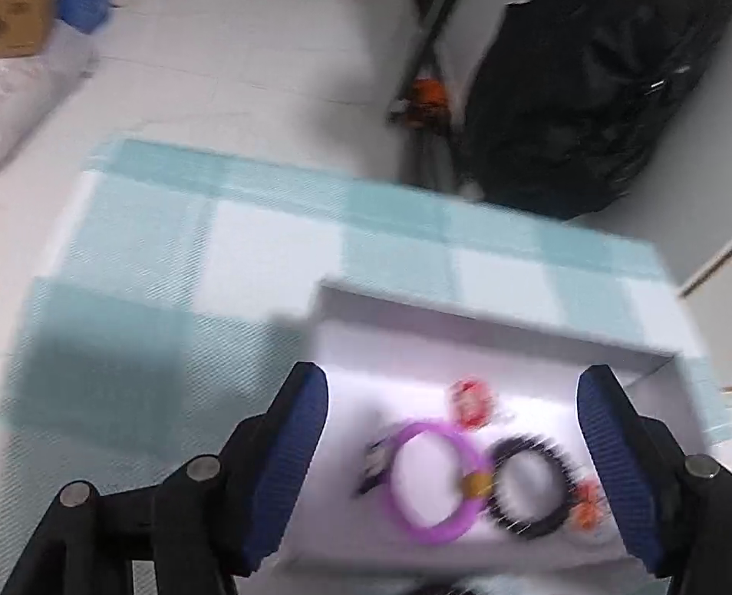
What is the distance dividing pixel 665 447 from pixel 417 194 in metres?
0.259

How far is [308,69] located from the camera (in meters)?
1.165

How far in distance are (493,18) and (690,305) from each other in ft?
2.736

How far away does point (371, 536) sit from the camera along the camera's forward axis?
172mm

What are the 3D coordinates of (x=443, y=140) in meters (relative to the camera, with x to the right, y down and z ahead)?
(0.174, -0.363, 1.040)

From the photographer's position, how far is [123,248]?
0.705 feet

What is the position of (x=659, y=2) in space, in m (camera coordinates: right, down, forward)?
(0.254, -0.265, 0.302)

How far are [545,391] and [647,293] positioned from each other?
17.2cm

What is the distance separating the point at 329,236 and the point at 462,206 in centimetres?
10.6

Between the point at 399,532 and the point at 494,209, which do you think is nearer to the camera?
the point at 399,532

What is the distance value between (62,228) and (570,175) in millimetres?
466

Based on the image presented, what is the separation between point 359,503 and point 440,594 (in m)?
0.050

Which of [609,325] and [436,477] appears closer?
[436,477]

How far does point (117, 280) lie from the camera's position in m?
0.205

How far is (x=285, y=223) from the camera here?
261mm

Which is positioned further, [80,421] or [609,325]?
[609,325]

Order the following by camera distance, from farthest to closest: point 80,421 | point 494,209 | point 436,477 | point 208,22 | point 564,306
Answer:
1. point 208,22
2. point 494,209
3. point 564,306
4. point 436,477
5. point 80,421

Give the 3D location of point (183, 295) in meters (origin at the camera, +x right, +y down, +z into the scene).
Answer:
(-0.087, 0.000, 0.214)

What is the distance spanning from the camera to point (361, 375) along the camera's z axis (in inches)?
8.46

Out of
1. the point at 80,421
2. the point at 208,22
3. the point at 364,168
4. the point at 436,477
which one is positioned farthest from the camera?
the point at 208,22

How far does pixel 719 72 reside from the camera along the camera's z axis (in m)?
0.360

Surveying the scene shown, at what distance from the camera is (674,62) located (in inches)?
13.21

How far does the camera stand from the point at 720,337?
0.537 meters
